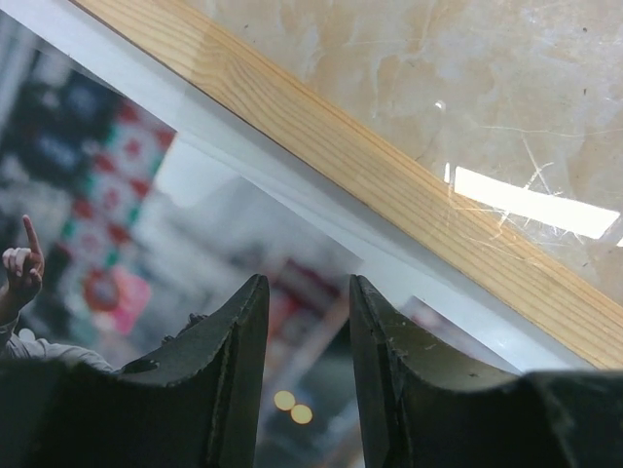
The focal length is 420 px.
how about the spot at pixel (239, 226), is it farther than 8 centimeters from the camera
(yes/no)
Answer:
yes
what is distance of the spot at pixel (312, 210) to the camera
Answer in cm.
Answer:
The camera is 15.0 centimeters from the spot at pixel (312, 210).
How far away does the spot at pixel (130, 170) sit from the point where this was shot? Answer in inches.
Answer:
6.2 inches or so.
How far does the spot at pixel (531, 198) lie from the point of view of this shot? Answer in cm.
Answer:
14.1 centimeters from the camera.
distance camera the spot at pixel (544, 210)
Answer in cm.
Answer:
Around 14.1 centimeters.
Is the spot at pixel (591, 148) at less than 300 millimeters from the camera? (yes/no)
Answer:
yes
